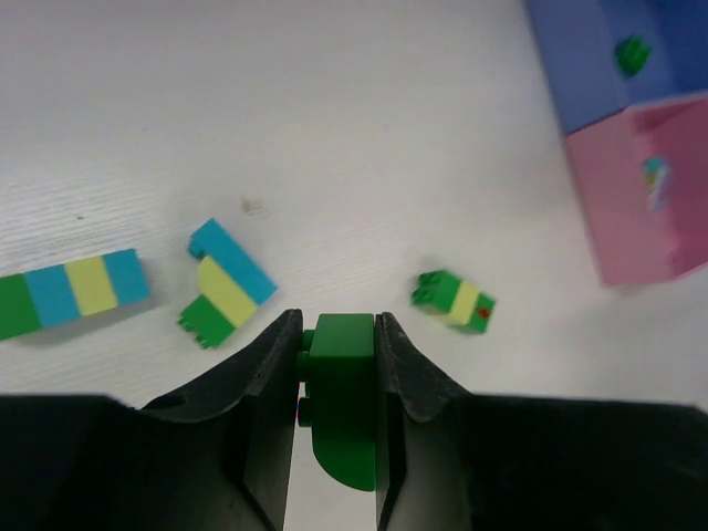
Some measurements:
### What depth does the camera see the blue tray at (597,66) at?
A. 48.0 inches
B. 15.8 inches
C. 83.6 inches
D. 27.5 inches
B

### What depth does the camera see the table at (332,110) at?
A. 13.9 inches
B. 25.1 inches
A

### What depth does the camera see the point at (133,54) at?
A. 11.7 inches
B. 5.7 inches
A

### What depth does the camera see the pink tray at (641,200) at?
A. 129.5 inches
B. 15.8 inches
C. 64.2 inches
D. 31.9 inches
B

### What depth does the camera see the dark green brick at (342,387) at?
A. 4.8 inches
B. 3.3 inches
A

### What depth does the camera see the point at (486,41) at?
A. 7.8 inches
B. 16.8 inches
B

